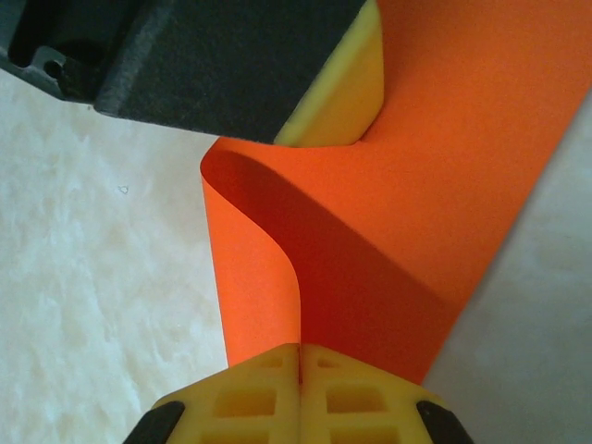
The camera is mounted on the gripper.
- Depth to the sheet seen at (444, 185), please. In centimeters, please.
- 9.7 cm
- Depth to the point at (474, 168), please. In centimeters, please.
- 9.4 cm
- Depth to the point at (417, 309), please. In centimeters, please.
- 9.7 cm
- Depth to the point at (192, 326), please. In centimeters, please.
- 13.7 cm
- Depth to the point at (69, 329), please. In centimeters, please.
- 17.7 cm
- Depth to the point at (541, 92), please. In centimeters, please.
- 8.8 cm
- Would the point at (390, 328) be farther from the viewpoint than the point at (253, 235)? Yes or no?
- No
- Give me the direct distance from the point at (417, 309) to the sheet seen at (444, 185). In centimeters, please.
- 3.4 cm
